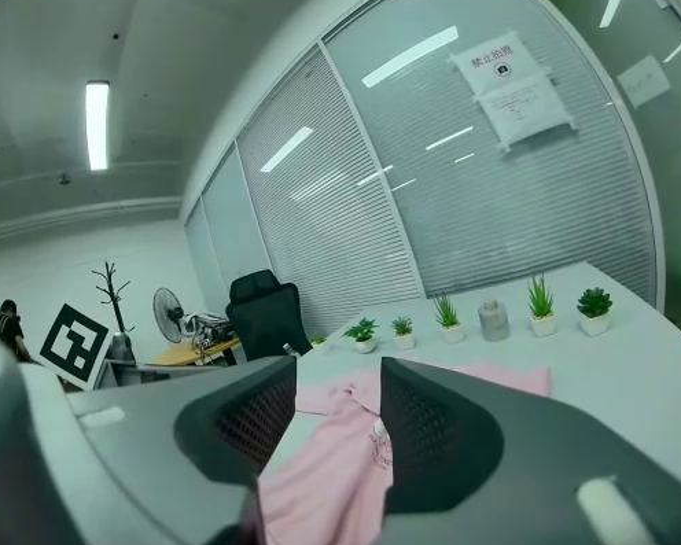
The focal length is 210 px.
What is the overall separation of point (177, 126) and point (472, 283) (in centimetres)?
362.4

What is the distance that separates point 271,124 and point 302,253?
1.00 metres

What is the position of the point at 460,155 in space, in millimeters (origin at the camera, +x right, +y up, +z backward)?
(503, 479, -718)

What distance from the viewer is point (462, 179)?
2.442 ft

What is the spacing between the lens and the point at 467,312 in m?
0.62

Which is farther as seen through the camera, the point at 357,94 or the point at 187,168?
the point at 187,168

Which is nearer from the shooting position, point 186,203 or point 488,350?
point 488,350

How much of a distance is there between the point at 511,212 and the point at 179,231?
4064mm

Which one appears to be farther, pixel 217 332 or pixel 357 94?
pixel 217 332

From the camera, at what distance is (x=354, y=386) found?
445 millimetres

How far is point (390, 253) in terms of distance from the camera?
1023 millimetres

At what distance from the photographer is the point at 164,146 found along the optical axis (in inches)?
84.73

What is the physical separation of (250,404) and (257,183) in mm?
1749

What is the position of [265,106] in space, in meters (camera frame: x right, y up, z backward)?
(-0.577, 1.272, -1.264)

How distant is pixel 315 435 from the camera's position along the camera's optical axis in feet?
1.10

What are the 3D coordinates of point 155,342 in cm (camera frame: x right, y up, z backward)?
(-266.8, -106.2, -235.6)

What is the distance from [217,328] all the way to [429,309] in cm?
148.6

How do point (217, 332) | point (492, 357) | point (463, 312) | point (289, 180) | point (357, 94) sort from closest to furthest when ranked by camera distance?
point (492, 357)
point (463, 312)
point (357, 94)
point (289, 180)
point (217, 332)

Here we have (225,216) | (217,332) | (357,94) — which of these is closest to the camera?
(357,94)

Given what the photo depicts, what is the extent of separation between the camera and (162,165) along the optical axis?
2.25 meters

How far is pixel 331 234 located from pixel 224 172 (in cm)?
148.4

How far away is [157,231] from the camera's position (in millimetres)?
2631

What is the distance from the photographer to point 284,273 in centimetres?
156.8
